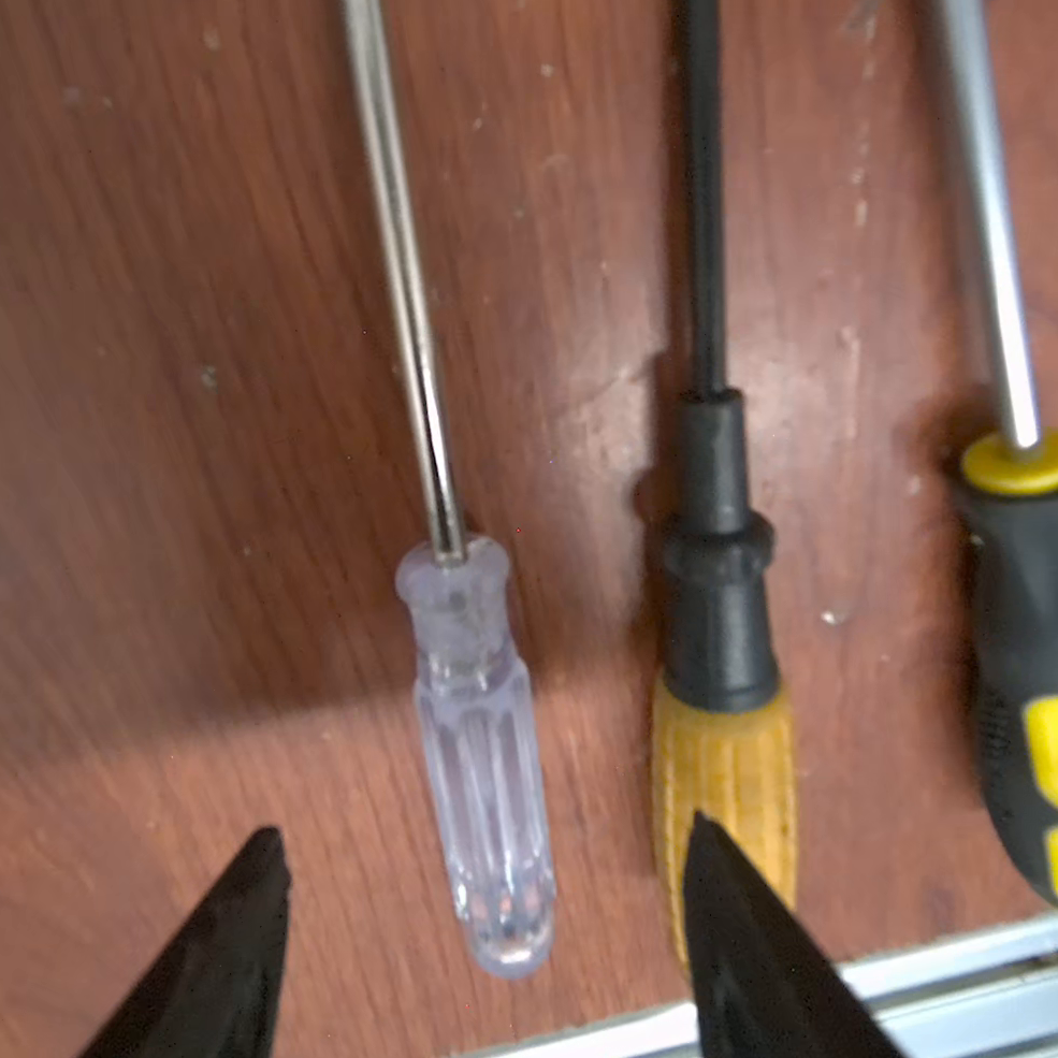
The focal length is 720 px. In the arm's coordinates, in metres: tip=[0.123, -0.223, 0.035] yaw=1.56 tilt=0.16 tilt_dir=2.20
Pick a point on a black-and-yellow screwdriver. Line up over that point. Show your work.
Black-and-yellow screwdriver: at (1053, 669)
Going straight down, the gripper lands at: (484, 743)
Offset right in the picture ~ 0.085 m
Offset up in the picture ~ 0.011 m
Picture right, in the arm's axes = (cos(yaw), sin(yaw)) = (cos(1.56), sin(1.56)) = (0.011, 1.000)
Picture up, in the arm's axes = (-sin(yaw), cos(yaw)) = (-1.000, 0.011)
Move = offset right * picture right + offset up * picture up = 0.085 * (0.011, 1.000) + 0.011 * (-1.000, 0.011) = (-0.010, 0.085) m
Goal = tip + move = (0.123, -0.223) + (-0.010, 0.085) = (0.113, -0.138) m
Distance to move = sqrt((-0.010)**2 + 0.085**2) = 0.086 m
Lined up before the move (within 0.02 m)? 0.086 >= 0.02, so no
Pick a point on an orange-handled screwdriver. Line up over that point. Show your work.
Orange-handled screwdriver: at (720, 755)
Going straight down, the gripper lands at: (484, 743)
Offset right in the picture ~ 0.034 m
Offset up in the picture ~ 0.001 m
Picture right, in the arm's axes = (cos(yaw), sin(yaw)) = (cos(1.56), sin(1.56)) = (0.011, 1.000)
Picture up, in the arm's axes = (-sin(yaw), cos(yaw)) = (-1.000, 0.011)
Move = offset right * picture right + offset up * picture up = 0.034 * (0.011, 1.000) + 0.001 * (-1.000, 0.011) = (-0.001, 0.034) m
Goal = tip + move = (0.123, -0.223) + (-0.001, 0.034) = (0.122, -0.189) m
Distance to move = sqrt((-0.001)**2 + 0.034**2) = 0.034 m
Lined up before the move (within 0.02 m)? 0.034 >= 0.02, so no
